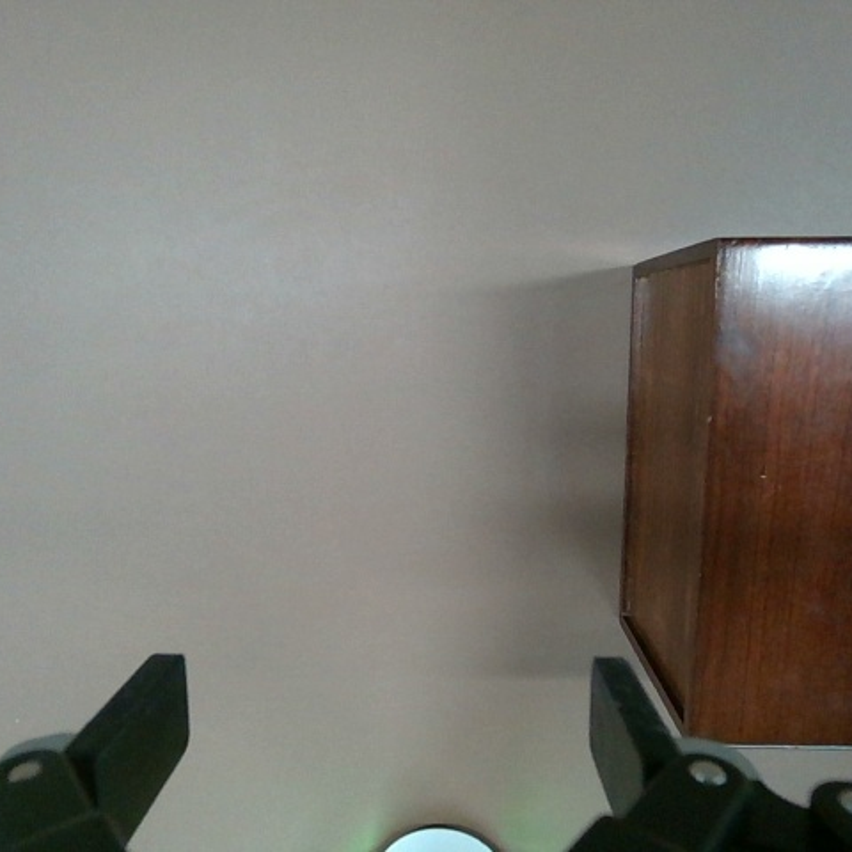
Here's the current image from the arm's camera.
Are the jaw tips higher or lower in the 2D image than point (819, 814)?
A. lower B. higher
B.
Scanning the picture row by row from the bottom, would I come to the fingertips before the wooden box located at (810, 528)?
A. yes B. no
A.
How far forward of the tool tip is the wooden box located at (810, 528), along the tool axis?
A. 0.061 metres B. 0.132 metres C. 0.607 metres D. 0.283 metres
D.
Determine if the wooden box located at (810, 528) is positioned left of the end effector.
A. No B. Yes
A.
